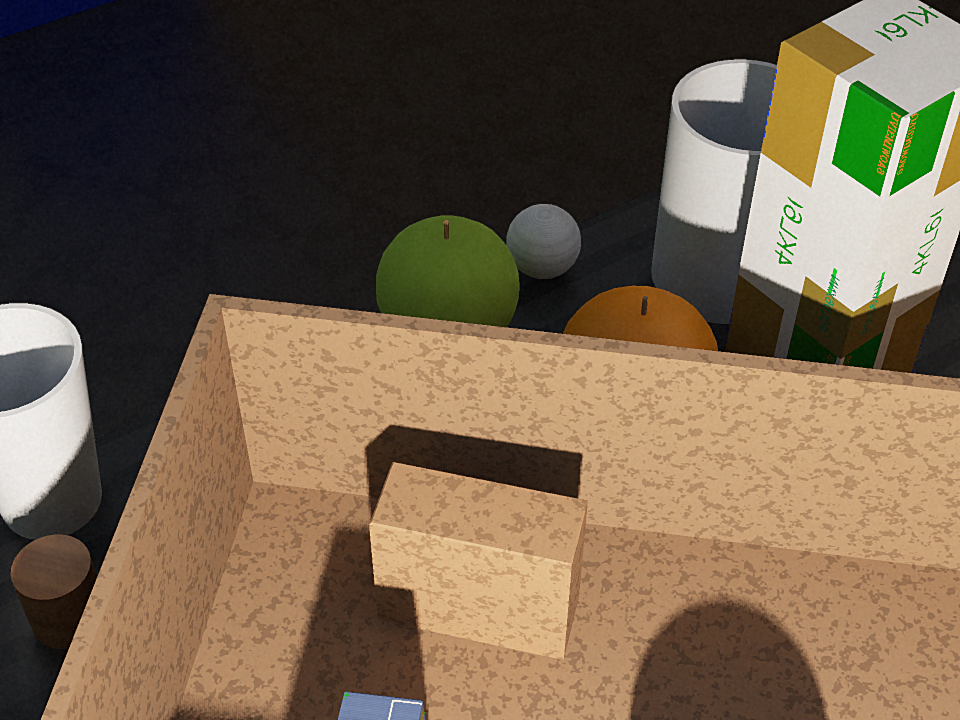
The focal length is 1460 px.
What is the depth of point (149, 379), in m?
1.763
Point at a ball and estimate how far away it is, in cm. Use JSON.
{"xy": [544, 241], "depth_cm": 75.7}
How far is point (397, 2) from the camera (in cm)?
230.2
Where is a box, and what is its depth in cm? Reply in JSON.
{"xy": [478, 559], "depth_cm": 58.4}
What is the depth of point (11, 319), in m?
0.637
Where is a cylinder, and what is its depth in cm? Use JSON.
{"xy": [54, 586], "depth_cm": 60.7}
